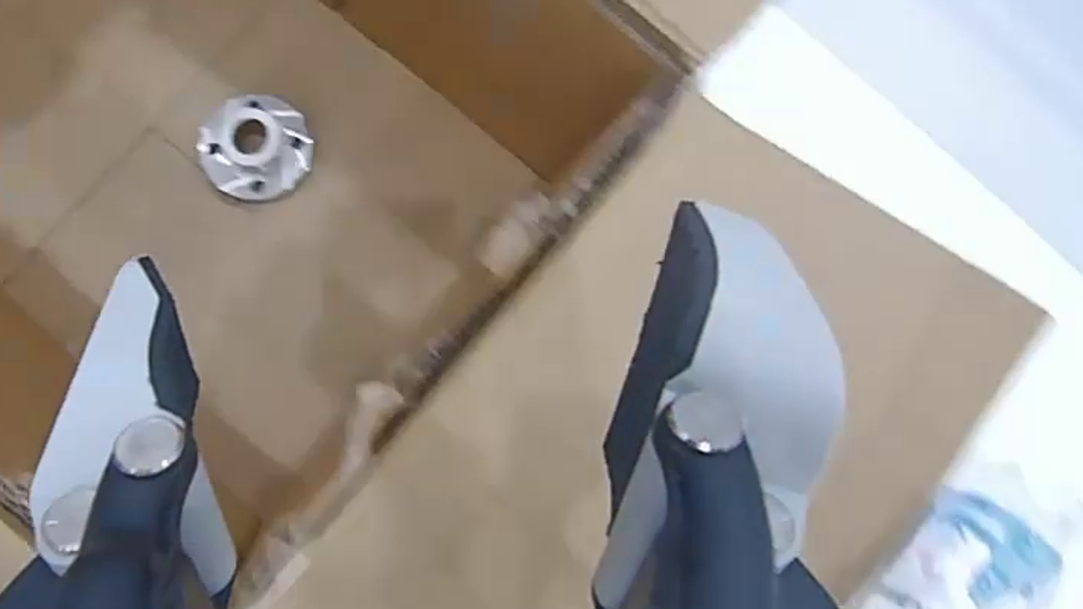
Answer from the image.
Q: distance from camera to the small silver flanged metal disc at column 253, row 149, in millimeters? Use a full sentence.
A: The estimated depth of the small silver flanged metal disc at column 253, row 149 from the camera is 373 mm.
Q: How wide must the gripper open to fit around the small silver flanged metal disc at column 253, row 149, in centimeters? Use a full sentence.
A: The small silver flanged metal disc at column 253, row 149 is roughly 5.8 cm across.
